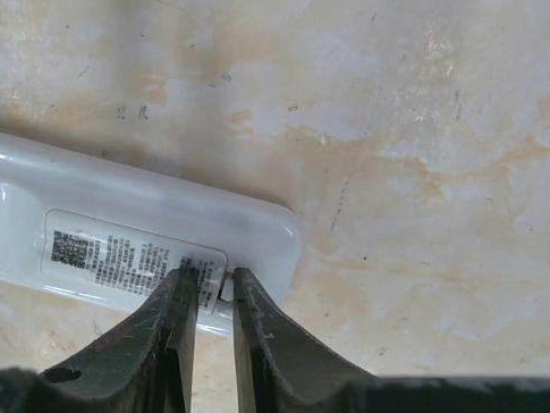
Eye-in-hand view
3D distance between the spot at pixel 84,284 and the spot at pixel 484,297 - 136 millimetres
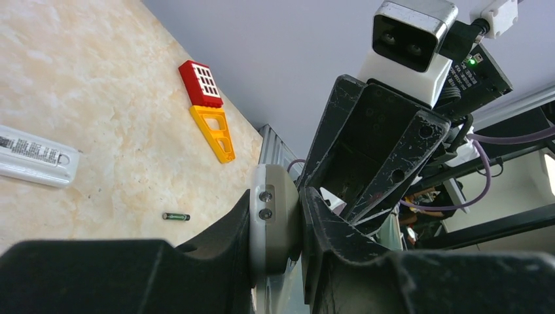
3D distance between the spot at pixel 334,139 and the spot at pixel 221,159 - 411 millimetres
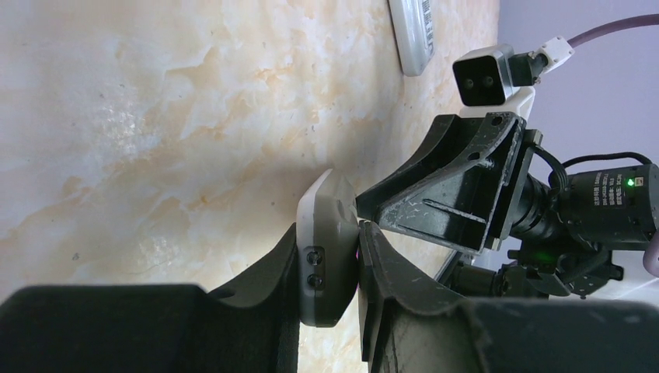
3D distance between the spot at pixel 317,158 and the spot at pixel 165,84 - 111 millimetres
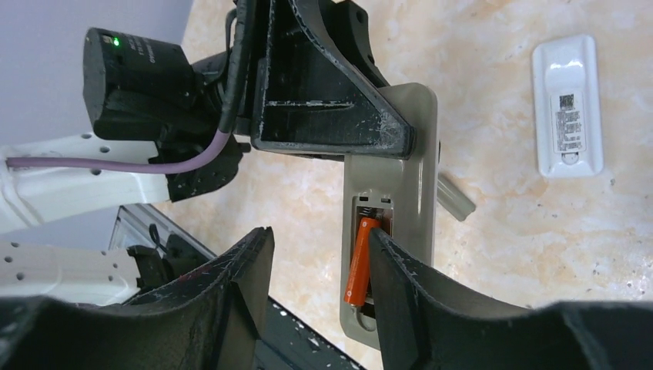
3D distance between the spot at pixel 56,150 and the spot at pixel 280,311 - 347 millimetres
